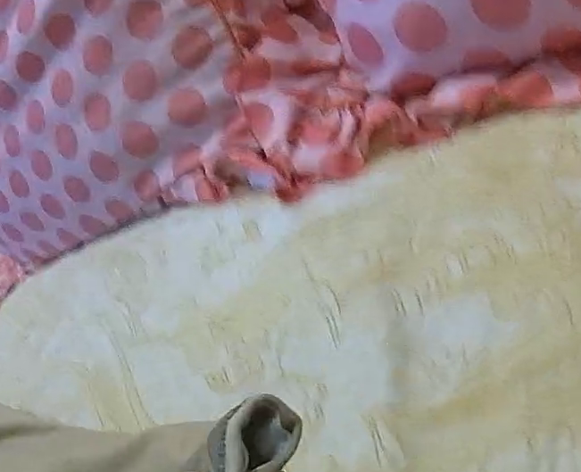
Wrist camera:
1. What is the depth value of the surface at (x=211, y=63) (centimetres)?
Close to 35.3 cm.
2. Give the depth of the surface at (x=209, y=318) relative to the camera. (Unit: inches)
It's 10.6 in away.
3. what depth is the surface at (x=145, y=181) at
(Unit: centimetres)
Its depth is about 39.9 cm.
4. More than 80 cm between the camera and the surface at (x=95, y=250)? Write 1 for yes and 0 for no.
0
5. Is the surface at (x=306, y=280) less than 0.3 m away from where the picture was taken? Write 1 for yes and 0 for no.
1
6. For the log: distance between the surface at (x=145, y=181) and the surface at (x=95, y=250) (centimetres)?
Around 9.3 cm, point to point.
